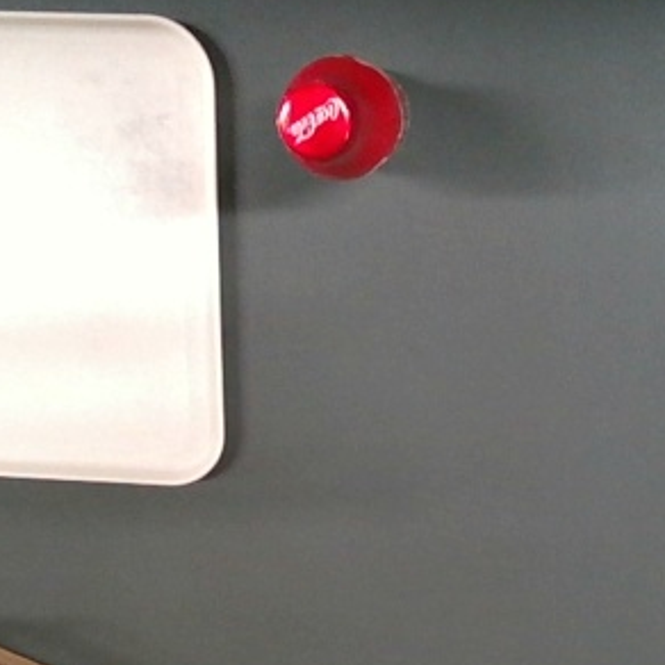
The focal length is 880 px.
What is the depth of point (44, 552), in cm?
55.8
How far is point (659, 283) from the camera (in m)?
0.488
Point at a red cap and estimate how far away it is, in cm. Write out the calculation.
Location: (315, 121)
Opposite edges: (314, 83), (314, 160)
Apparent span = 160 − 83 = 77 px
True span ≈ 2.6 cm
Distance = focal length × true span / apparent span = 880 × 2.6 / 77 = 29.7 cm
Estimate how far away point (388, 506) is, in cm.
53.7
